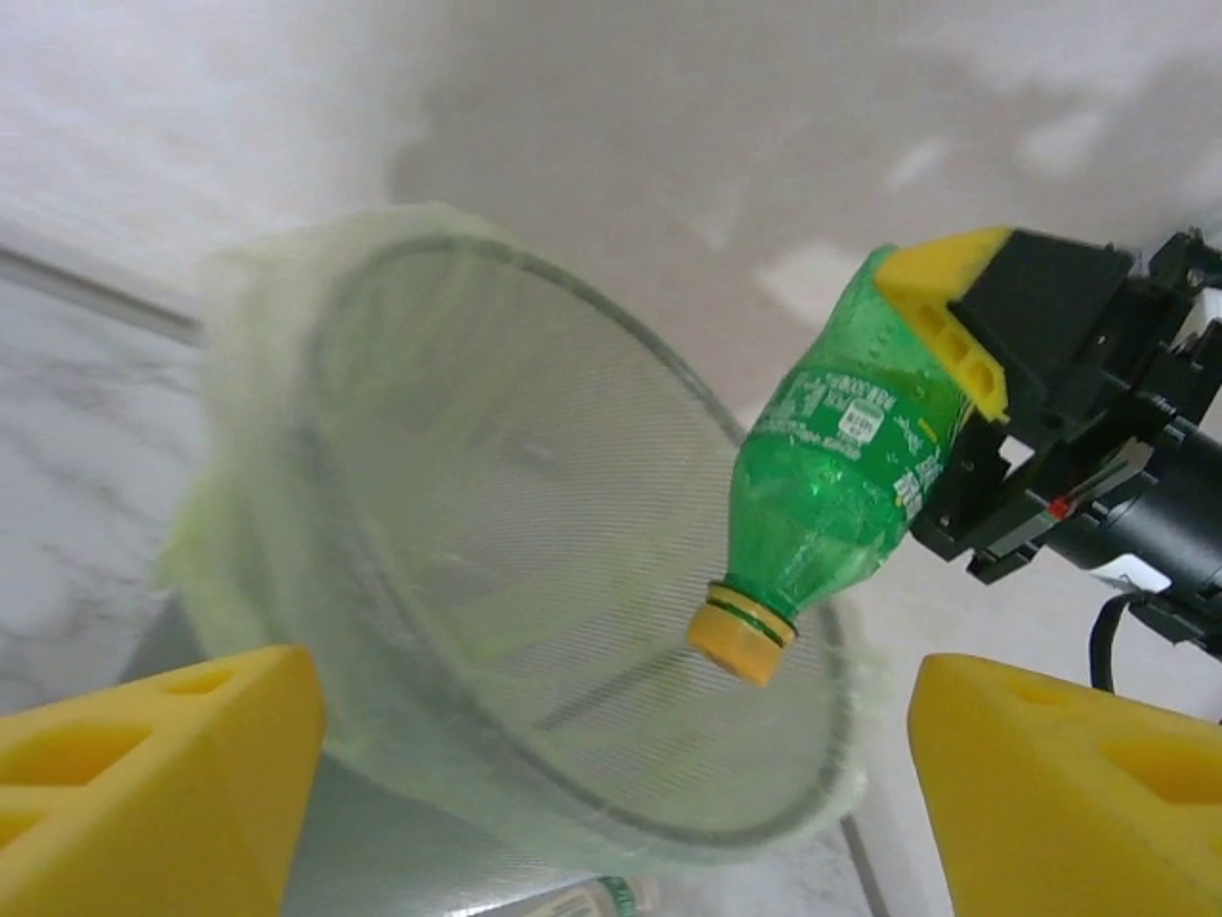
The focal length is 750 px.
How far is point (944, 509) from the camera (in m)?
0.28
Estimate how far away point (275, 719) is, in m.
0.08
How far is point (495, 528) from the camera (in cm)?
46.1
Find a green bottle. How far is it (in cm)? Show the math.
Pixel: (842, 457)
Edges: (716, 660), (917, 339)
Size in pixels = √((917 - 716)² + (660 - 339)²) = 379 px
Physical size ≈ 11.8 cm
Depth = focal length · physical size / size in pixels = 750 · 11.8 / 379 = 23.4 cm
